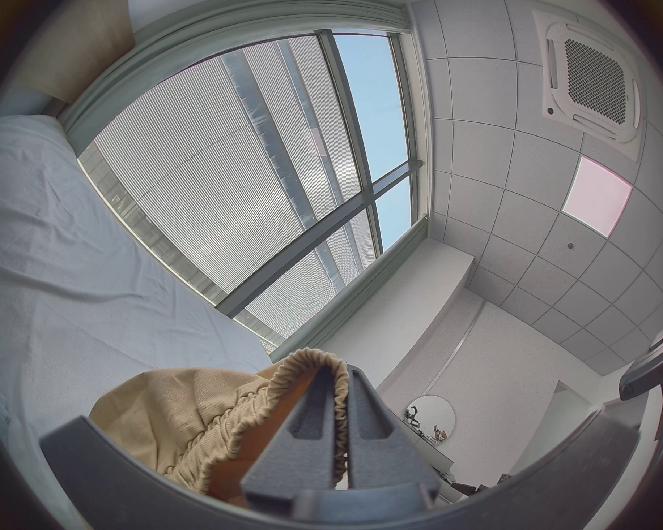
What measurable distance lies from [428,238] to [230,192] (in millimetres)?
2706

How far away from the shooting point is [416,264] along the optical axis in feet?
8.080

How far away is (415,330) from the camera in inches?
74.02

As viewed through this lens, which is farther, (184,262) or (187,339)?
(184,262)

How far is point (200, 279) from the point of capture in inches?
44.28

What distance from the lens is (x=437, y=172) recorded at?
76.03 inches

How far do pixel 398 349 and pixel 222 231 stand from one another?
6.311 feet

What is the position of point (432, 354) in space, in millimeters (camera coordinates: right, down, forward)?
(1382, 1237, 2217)

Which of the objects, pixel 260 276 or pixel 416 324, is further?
pixel 416 324

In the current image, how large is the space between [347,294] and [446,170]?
182.8 centimetres

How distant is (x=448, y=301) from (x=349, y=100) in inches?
94.34

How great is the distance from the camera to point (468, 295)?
2.583 m

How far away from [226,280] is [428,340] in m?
2.598

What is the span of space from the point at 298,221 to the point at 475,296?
9.583 ft

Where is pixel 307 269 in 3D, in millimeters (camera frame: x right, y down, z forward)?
(-214, 37, 1648)

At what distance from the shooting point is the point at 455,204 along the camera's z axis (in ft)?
6.573

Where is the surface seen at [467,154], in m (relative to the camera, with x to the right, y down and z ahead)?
(1.386, -1.149, 1.482)

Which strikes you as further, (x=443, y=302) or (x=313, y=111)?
(x=443, y=302)

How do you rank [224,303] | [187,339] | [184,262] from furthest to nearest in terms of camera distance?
[224,303], [184,262], [187,339]

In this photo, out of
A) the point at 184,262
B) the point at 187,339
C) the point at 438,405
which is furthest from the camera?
the point at 438,405

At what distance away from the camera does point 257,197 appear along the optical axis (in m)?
1.169

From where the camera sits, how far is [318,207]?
1.556 m

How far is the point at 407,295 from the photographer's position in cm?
218.9
